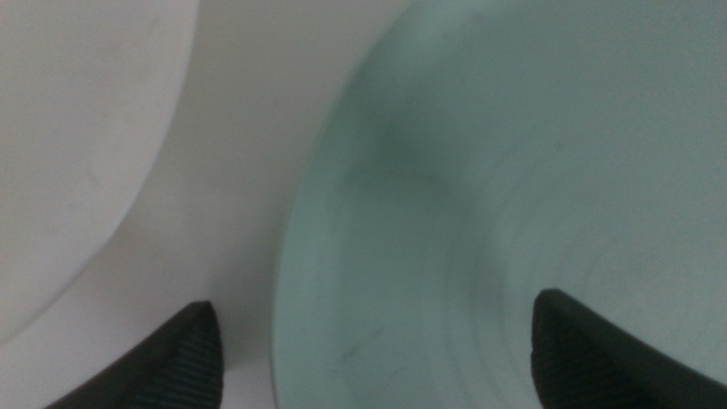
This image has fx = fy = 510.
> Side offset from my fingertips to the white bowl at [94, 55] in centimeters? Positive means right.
-6.5
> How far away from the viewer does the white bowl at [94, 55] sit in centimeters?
11.7
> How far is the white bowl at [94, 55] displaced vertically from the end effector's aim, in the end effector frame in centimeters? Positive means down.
-6.2
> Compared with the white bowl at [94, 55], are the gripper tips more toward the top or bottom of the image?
bottom
